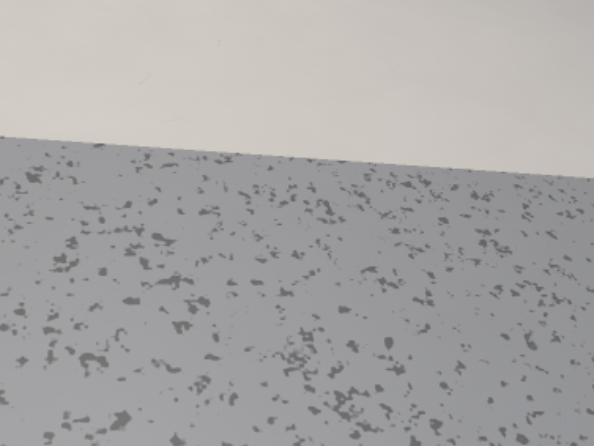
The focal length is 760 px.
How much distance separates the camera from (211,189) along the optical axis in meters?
0.31

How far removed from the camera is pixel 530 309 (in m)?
0.30

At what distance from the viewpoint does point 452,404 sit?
0.25m

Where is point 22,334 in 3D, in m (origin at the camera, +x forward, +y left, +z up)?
(0.238, 0.082, -0.034)

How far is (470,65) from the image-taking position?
47.5cm

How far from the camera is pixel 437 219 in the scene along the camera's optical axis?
0.33m

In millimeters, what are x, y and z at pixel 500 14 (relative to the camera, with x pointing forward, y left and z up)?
(559, -151, 154)

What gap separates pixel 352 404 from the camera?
0.24 meters

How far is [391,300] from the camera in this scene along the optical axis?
0.28 m

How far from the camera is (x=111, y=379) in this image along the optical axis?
0.760ft

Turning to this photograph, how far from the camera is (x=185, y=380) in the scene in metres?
0.24
